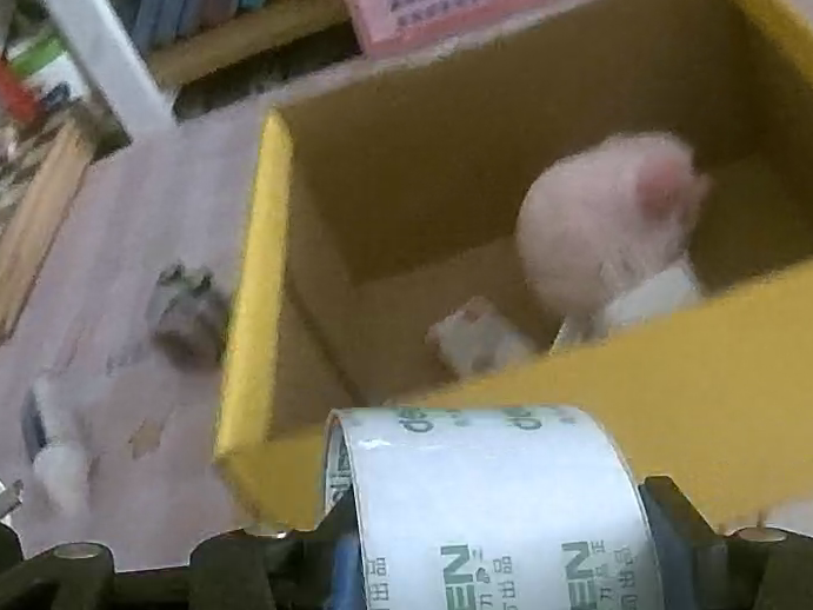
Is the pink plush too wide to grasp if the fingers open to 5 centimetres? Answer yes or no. Yes.
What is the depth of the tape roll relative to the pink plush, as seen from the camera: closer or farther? Closer.
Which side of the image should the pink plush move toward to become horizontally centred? Left.
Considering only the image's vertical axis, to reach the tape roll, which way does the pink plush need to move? Down.
